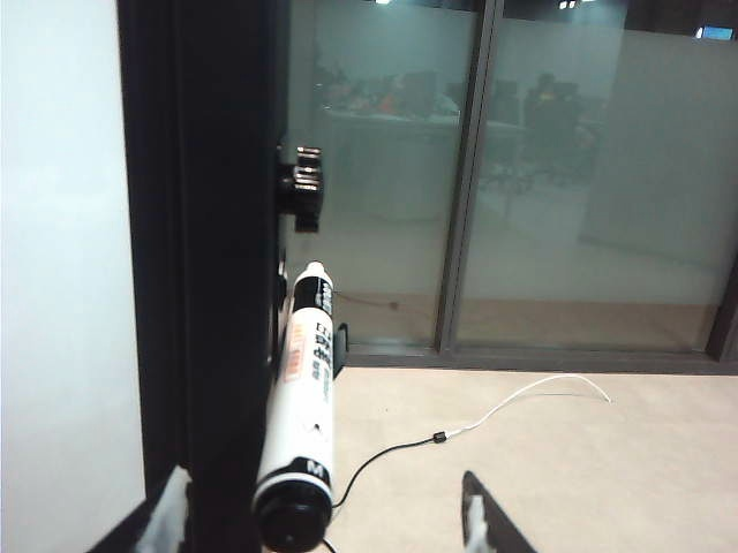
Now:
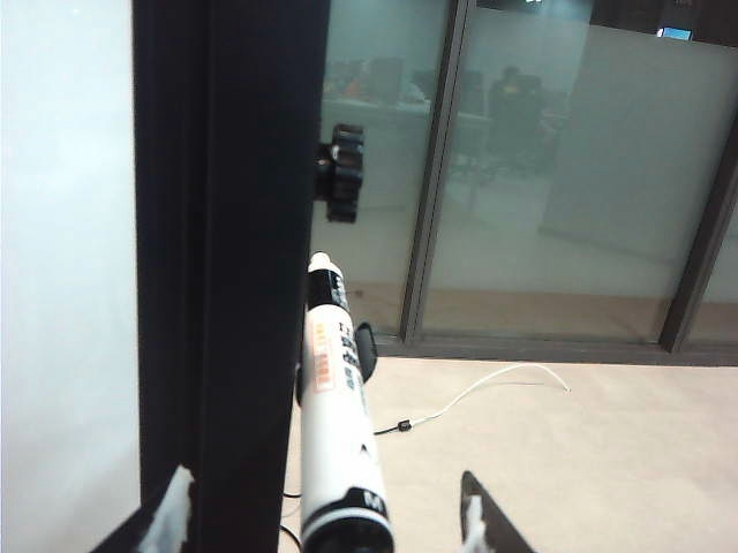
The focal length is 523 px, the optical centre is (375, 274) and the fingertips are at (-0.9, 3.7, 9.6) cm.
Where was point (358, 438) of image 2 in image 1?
[313, 418]
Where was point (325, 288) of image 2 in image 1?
[311, 293]
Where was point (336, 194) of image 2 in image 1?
[299, 208]
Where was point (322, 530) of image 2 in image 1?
[269, 490]
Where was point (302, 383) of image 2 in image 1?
[278, 376]
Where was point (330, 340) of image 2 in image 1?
[305, 338]
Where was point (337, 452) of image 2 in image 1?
[291, 429]
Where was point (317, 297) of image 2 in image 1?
[302, 301]
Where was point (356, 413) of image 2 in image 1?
[316, 399]
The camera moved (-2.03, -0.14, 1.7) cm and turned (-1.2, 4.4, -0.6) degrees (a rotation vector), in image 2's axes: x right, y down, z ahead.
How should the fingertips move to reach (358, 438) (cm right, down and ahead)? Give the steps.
In image 1: (313, 418)
Lens distortion: small
Without the rotation = (313, 418) rotated by (1.2, -4.4, 0.6) degrees = (271, 407)
Shift in x = 271 - 358 = -87 px
Pixels from centre = 271 - 375 = -104 px
Depth = (focal length * move right - pixels from centre * move ahead) / shift = (523 * (-2.03) - (-104) * 1.7) / (-87) = (-1061.69 - (-176.8)) / (-87) = -884.89 / (-87) = 10.2 cm
Right of the camera = (x - centre x) * depth / focal length = (358 - 375) * 10.2 / 523 = -0.3 cm
Down from the camera = (y - centre y) * depth / focal length = (438 - 274) * 10.2 / 523 = 3.2 cm
Offset = (right, down, depth) - fingertips = (-0.3, 3.2, 10.2) - (-0.9, 3.7, 9.6) = (0.6, -0.5, 0.6) cm
Is that point where the fingertips would close? maybe
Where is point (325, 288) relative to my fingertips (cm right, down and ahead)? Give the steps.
In image 1: (311, 293)
Lens distortion: small
Without the rotation = (311, 293) rotated by (1.2, -4.4, 0.6) degrees = (270, 281)
Shift in x = 270 - 325 = -55 px
Pixels from centre = 270 - 375 = -105 px
Depth = (focal length * move right - pixels from centre * move ahead) / shift = (523 * (-2.03) - (-105) * 1.7) / (-55) = (-1061.69 - (-178.5)) / (-55) = -883.19 / (-55) = 16.1 cm
Right of the camera = (x - centre x) * depth / focal length = (325 - 375) * 16.1 / 523 = -1.5 cm
Down from the camera = (y - centre y) * depth / focal length = (288 - 274) * 16.1 / 523 = 0.4 cm
Offset = (right, down, depth) - fingertips = (-1.5, 0.4, 16.1) - (-0.9, 3.7, 9.6) = (-0.6, -3.3, 6.5) cm
Is that point where the fingertips would close? no
